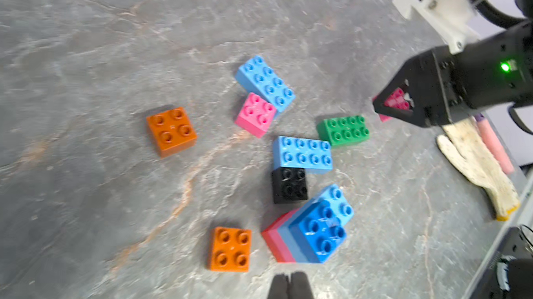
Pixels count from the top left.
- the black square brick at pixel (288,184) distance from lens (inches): 11
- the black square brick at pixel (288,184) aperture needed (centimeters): 4
